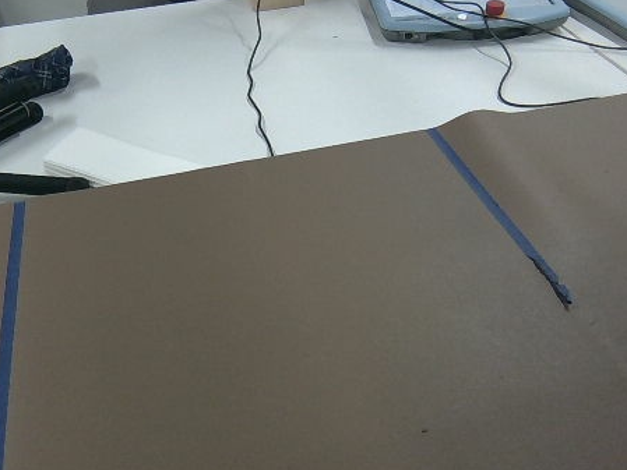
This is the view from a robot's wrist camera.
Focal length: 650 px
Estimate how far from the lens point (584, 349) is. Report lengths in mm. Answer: 450mm
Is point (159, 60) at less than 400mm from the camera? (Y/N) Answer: N
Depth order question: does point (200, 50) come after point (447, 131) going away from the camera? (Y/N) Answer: Y
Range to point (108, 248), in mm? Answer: 531mm
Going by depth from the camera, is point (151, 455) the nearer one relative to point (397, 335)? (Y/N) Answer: Y
